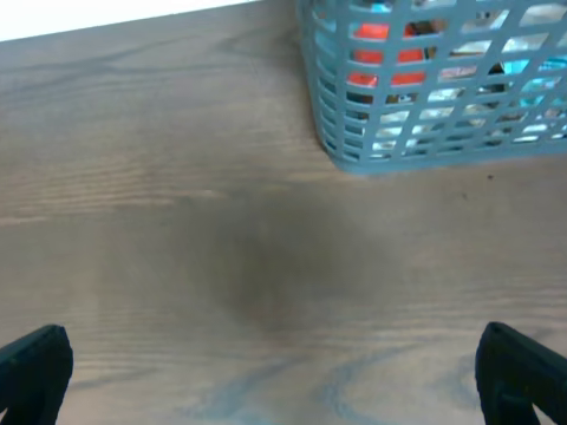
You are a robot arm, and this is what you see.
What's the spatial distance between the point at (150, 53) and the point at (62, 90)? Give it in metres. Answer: 0.141 m
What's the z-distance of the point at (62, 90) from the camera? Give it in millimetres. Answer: 535 mm
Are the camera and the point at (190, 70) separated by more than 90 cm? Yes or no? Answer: no
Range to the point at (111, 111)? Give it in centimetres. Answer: 51.0 cm
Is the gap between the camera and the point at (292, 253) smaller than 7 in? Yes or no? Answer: no
